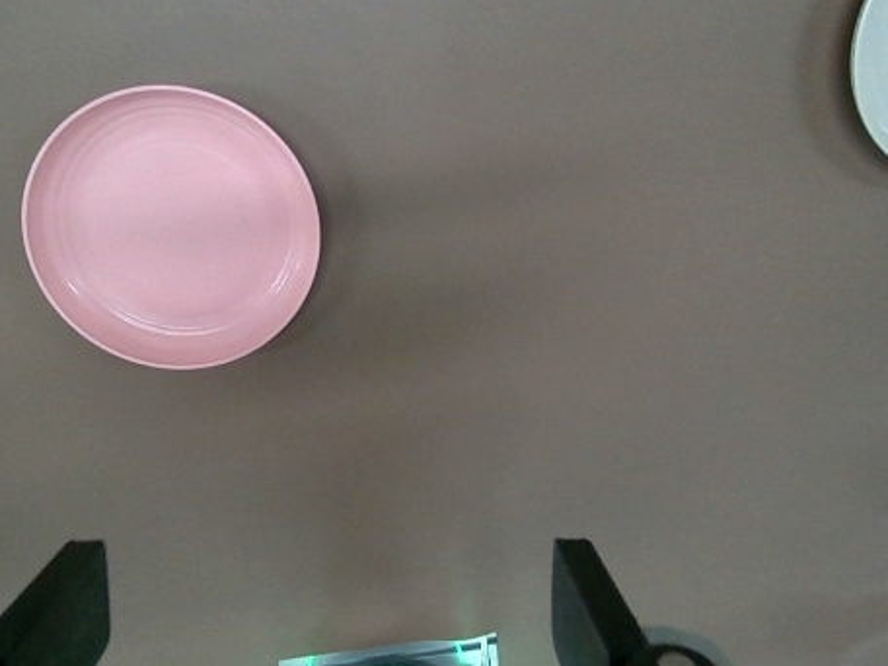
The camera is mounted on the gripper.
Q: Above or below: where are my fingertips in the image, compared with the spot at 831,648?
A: above
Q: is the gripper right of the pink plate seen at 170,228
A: yes
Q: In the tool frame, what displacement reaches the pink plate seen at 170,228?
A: left: 5.4 in, up: 2.4 in, forward: 14.6 in
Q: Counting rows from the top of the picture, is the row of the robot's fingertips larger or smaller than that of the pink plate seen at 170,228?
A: larger
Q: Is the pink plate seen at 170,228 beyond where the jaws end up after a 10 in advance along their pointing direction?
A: yes
